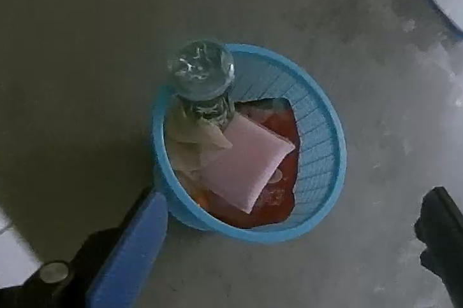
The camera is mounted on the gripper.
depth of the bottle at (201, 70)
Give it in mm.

414

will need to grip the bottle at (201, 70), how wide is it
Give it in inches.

2.6

